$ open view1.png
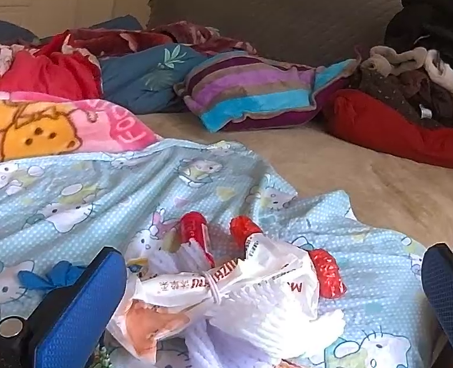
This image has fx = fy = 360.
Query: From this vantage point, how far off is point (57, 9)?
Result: About 246.0 cm
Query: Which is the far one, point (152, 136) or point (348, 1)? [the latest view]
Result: Point (348, 1)
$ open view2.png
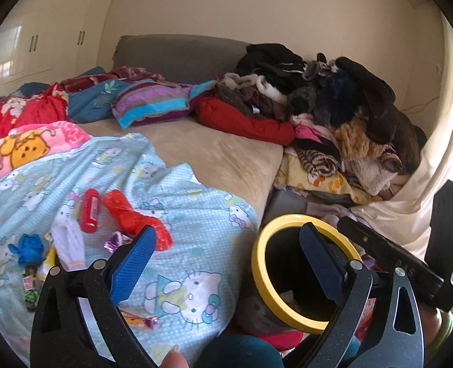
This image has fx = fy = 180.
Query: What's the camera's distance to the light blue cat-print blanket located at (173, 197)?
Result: About 36.4 cm
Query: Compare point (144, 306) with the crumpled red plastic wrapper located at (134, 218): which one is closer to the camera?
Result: Point (144, 306)
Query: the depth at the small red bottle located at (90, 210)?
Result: About 25.9 cm
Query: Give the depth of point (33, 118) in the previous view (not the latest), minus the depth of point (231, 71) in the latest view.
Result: -73.0 cm
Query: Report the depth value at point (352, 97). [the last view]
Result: About 67.1 cm
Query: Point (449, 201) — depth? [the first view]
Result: About 69.7 cm
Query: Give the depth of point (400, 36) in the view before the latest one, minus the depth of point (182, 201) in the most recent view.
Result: 73.9 cm
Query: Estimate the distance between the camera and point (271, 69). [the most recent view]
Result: About 85.9 cm
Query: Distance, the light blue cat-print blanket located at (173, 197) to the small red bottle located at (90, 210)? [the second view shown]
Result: About 17.4 cm
